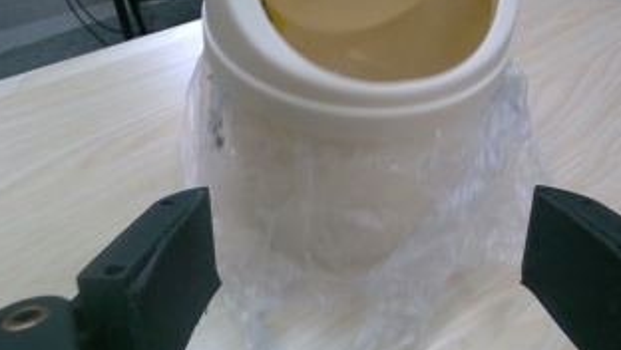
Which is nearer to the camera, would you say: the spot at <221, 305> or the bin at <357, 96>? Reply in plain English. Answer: Of the spot at <221, 305> and the bin at <357, 96>, the one in front from the camera's view is the bin at <357, 96>.
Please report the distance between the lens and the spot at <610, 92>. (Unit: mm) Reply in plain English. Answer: The depth of the spot at <610, 92> is 371 mm.
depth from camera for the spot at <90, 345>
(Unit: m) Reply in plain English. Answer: The depth of the spot at <90, 345> is 0.063 m.
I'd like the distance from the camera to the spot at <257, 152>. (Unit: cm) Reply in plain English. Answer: The distance from the camera to the spot at <257, 152> is 17.3 cm.
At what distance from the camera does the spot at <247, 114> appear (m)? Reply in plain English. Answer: The spot at <247, 114> appears at a camera distance of 0.159 m.
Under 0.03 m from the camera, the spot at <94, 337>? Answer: no
